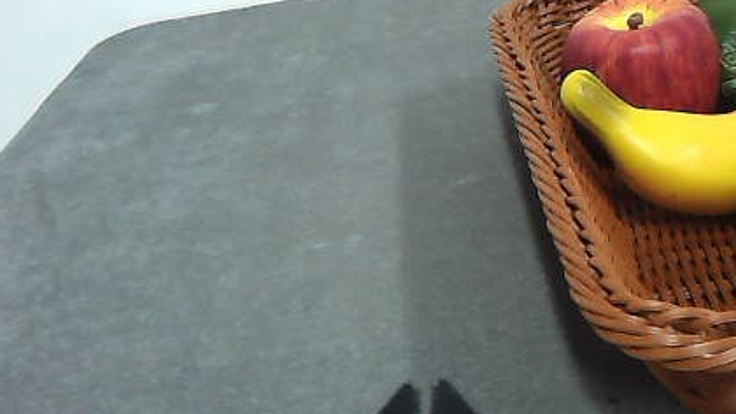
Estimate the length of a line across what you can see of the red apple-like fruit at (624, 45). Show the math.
Actual size ≈ 6.4 cm
Endpoints: (567, 41), (719, 54)
Size in pixels = sqrt((719 - 567)^2 + (54 - 41)^2) = 153 px
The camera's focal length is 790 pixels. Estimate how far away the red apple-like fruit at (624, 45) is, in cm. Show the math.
Distance = focal length * actual size / size in pixels = 790 * 6.4 / 153 = 33.0 cm
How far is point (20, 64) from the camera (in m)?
0.716
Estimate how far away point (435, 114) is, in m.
0.472
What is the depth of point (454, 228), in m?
0.370
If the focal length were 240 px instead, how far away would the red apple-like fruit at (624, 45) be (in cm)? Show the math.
Distance = focal length * actual size / size in pixels = 240 * 6.4 / 153 = 10.0 cm
